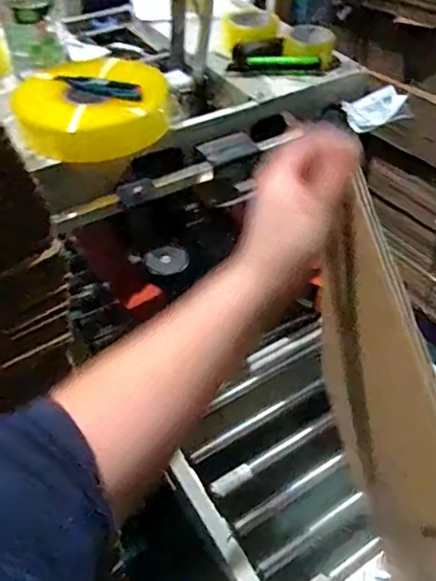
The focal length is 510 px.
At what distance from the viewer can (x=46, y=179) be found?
0.738 metres

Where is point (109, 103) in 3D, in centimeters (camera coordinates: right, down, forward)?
(-16.3, -27.9, 78.9)

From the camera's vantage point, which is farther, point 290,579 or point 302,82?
point 302,82

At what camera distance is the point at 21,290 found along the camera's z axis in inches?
19.09

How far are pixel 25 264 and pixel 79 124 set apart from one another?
1.274ft

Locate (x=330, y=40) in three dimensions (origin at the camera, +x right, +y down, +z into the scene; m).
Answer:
(0.208, -0.459, 0.971)

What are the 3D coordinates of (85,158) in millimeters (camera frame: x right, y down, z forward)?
(-195, -194, 776)

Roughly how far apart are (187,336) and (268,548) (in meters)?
0.642

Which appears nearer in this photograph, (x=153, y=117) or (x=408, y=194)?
(x=153, y=117)

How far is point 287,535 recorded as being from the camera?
858 mm

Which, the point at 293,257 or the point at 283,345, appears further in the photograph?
the point at 283,345

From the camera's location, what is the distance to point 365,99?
3.151 ft

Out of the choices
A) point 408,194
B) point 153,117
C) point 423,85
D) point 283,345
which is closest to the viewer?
point 153,117

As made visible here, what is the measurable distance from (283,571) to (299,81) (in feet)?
2.708

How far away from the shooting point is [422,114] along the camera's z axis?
122.4 cm

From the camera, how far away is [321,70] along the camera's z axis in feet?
3.084

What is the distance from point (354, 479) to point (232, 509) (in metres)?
0.230

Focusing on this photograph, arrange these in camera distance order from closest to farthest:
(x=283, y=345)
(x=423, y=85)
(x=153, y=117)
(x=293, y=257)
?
(x=293, y=257)
(x=153, y=117)
(x=283, y=345)
(x=423, y=85)

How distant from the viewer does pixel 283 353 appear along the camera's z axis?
106.6 centimetres

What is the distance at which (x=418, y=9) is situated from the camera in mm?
1113

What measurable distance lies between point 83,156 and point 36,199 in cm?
35.0

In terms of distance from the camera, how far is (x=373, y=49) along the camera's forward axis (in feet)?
4.001

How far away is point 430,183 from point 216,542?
1000mm
